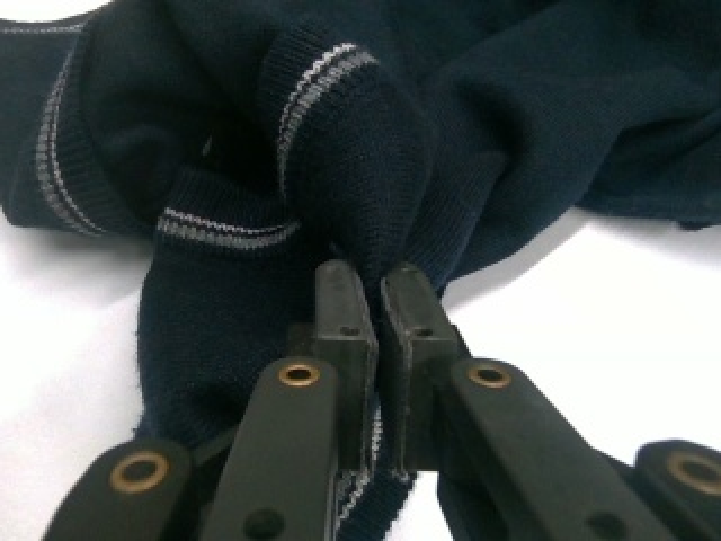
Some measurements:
Prompt: In this photo, does the striped hem at pixel (264, 237) lie less than 7 centimeters from the point the shot was taken from? Reply YES or NO.
Response: NO

Prompt: Quick one: depth of the surface at (636, 418) (centimetres)?
Response: 17.9 centimeters

Prompt: Is the surface at (629, 129) more remote from the camera than the surface at (95, 57)? Reply YES or NO.
Response: YES

Prompt: From the camera, how far is the surface at (593, 64) (centimetres)?
Response: 22.2 centimeters

Prompt: i need the depth for the surface at (589, 276)
Measure in centimetres.
Response: 21.0 centimeters

